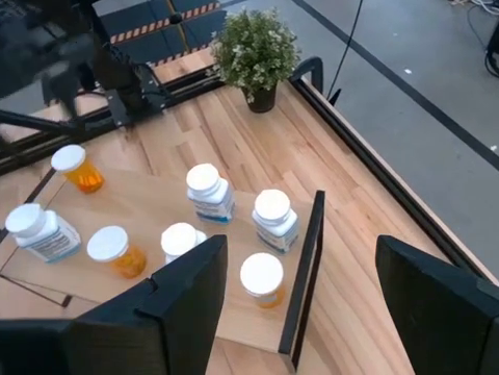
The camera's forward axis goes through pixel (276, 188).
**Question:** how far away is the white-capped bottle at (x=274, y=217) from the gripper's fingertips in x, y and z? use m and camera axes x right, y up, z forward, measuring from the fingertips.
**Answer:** (-0.009, -0.012, 0.260)

